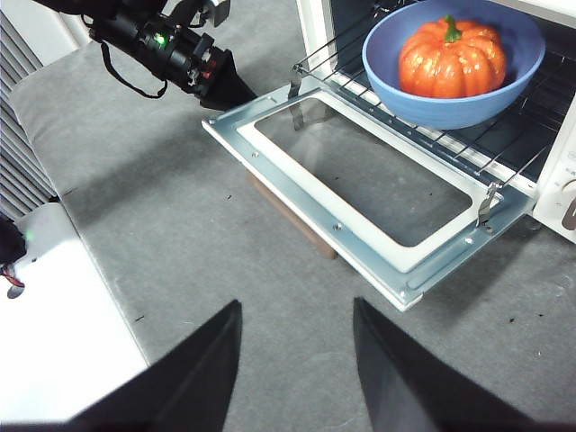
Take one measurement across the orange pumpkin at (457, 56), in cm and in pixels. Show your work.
Real size ≈ 8.0 cm
Edge pixels: (400, 56), (505, 56)
Apparent size = 505 - 400 = 105 px
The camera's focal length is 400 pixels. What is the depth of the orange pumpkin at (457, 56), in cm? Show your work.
Depth = focal length × real size / apparent size = 400 × 8.0 / 105 = 30.5 cm
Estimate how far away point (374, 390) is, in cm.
9.8
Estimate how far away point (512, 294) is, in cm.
33.7
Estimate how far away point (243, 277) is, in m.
0.394
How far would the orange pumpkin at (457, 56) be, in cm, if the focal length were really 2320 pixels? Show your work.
Depth = focal length × real size / apparent size = 2320 × 8.0 / 105 = 176.8 cm
